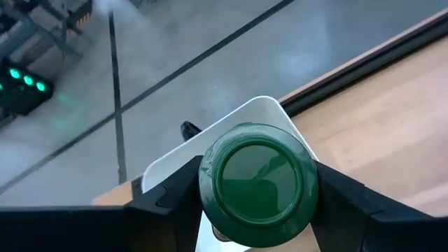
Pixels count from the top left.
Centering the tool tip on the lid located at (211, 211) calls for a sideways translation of 1.5 centimetres left.
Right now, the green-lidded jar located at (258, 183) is 2.9 centimetres from the gripper tips.
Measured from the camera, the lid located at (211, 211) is 8.0 centimetres away.
